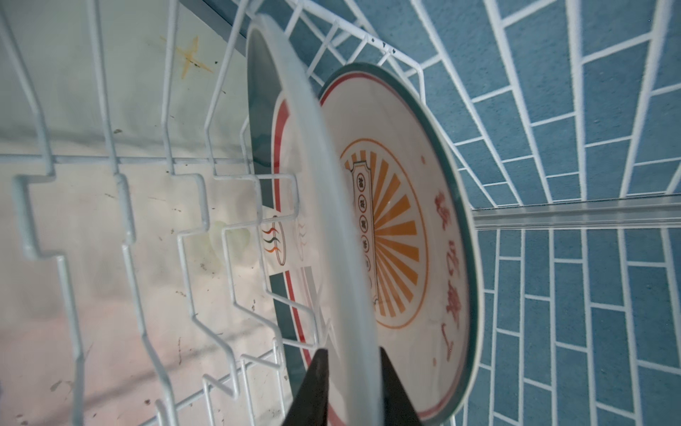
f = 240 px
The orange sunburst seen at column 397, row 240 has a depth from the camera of 0.142 m.
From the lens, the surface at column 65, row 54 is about 0.141 m away.
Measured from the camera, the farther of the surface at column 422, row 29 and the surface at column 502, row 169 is the surface at column 502, row 169.
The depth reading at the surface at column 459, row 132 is 0.297 m.
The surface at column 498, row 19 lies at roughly 0.179 m from the camera.
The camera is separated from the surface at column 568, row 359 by 0.366 m.
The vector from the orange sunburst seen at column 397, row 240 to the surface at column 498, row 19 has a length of 0.177 m.
